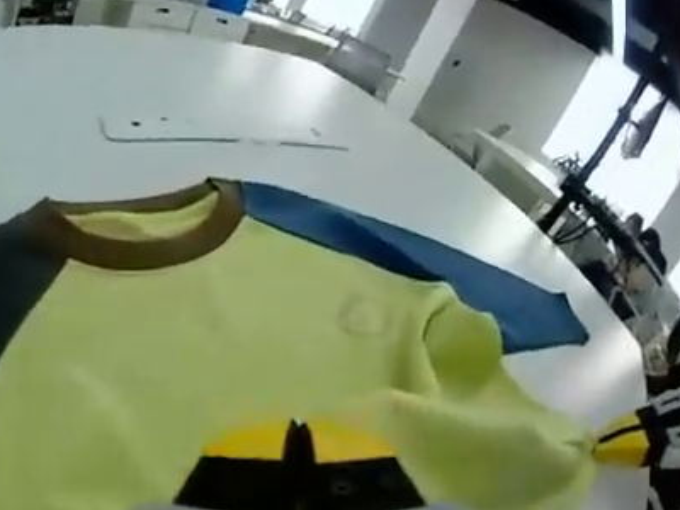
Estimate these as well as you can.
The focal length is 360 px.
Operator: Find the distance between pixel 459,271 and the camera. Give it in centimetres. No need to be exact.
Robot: About 33 centimetres from the camera.
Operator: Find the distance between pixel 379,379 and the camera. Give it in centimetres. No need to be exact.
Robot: About 18 centimetres from the camera.
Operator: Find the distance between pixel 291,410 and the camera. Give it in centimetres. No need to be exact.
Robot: About 14 centimetres from the camera.
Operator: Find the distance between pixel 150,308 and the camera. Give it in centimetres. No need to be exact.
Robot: About 14 centimetres from the camera.
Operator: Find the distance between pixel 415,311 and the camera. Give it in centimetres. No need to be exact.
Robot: About 23 centimetres from the camera.
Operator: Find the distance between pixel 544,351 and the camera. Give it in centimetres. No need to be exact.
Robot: About 30 centimetres from the camera.
